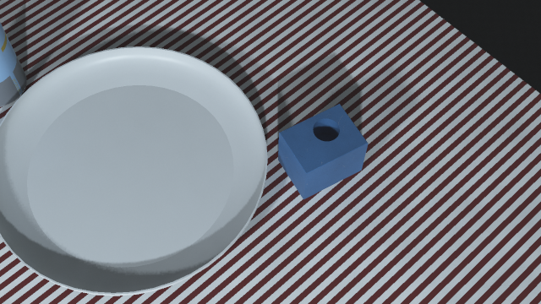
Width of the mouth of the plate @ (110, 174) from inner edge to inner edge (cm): 24.6
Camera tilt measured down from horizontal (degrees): 61
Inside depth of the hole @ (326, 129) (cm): 2.7
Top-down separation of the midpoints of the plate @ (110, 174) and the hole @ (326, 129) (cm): 17.6
